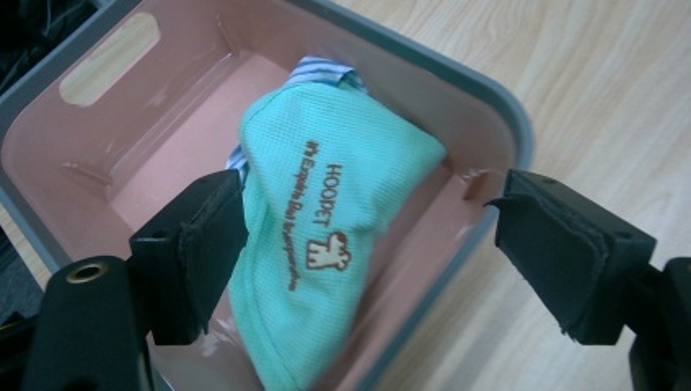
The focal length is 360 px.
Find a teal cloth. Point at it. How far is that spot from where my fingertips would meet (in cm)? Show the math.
Where the fingertips would meet: pixel (377, 202), depth: about 11.2 cm
Teal cloth: pixel (341, 158), depth: about 21.0 cm
Forward = object depth - fingertip depth = 21.0 - 11.2 = 9.8 cm
Right of the fingertips: about -1.2 cm
Down from the fingertips: about -2.4 cm
Distance = sqrt(forward^2 + right^2 + down^2) = sqrt(9.8^2 + (-1.2)^2 + (-2.4)^2) = 10.2 cm
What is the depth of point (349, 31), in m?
0.199
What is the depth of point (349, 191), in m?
0.203
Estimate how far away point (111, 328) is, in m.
0.055
